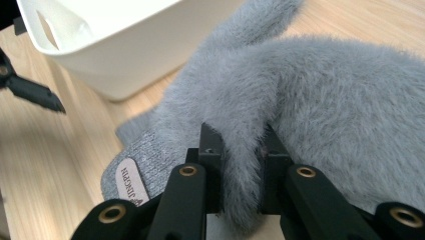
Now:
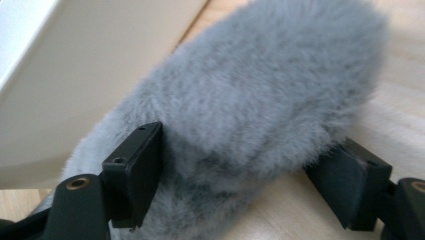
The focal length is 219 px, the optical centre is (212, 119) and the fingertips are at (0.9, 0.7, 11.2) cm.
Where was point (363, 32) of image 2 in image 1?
[348, 78]
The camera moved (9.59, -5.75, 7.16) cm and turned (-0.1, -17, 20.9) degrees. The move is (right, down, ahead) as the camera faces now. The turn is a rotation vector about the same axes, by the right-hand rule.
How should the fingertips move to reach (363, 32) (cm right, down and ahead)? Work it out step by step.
Match in image 1: (348, 78)
Lens distortion: small
Without the rotation = (348, 78) rotated by (0.1, 17, -20.9) degrees = (427, -5)
Parallax in x = 427 − 363 = 64 px
Pixels from centre = 427 − 212 = 215 px
Depth = (focal length × move right − pixels from centre × move ahead) ÷ parallax = (219 × 9.59 − 215 × 7.16) ÷ 64 = (2100.21 − 1539.4) ÷ 64 = 560.81 ÷ 64 = 8.8 cm
Right of the camera = (x − centre x) × depth ÷ focal length = (363 − 212) × 8.8 ÷ 219 = 6.1 cm
Down from the camera = (y − centre y) × depth ÷ focal length = (32 − 119) × 8.8 ÷ 219 = -3.5 cm
Offset = (right, down, depth) − fingertips = (6.1, -3.5, 8.8) − (0.9, 0.7, 11.2) = (5.2, -4.2, -2.4) cm
Between the fingers? no
